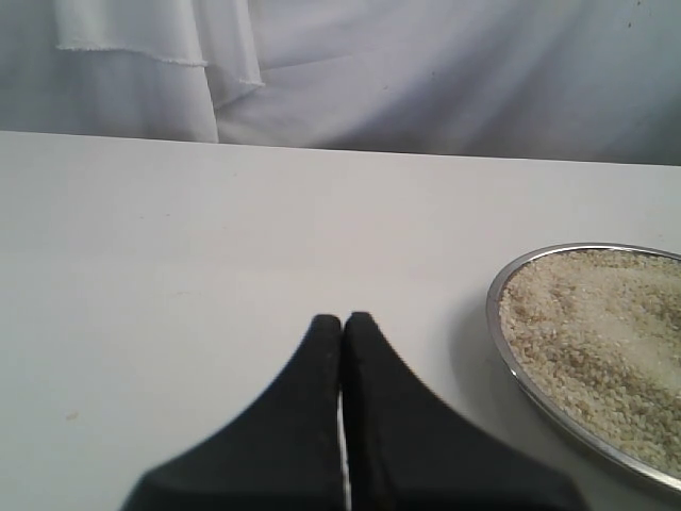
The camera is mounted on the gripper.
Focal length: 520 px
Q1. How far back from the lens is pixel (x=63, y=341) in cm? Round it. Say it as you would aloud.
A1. Thirty-eight centimetres

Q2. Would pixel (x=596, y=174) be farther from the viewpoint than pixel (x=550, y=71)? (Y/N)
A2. N

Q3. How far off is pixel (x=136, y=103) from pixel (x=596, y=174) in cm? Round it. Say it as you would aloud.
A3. Fifty-eight centimetres

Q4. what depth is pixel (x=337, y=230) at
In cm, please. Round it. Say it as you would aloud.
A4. Fifty centimetres

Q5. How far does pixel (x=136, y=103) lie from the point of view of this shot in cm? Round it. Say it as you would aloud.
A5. Seventy centimetres

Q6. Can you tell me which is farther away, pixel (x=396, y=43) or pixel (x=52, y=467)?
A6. Pixel (x=396, y=43)

